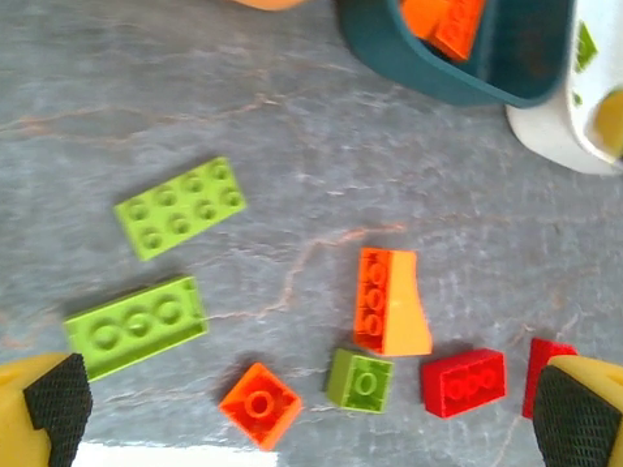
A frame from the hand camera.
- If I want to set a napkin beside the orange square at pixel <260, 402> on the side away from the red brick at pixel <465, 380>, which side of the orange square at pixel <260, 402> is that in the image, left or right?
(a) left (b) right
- (a)
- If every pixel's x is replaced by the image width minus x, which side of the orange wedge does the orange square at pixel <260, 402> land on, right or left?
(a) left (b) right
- (b)
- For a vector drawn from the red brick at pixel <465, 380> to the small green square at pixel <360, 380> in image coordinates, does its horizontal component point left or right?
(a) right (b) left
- (b)
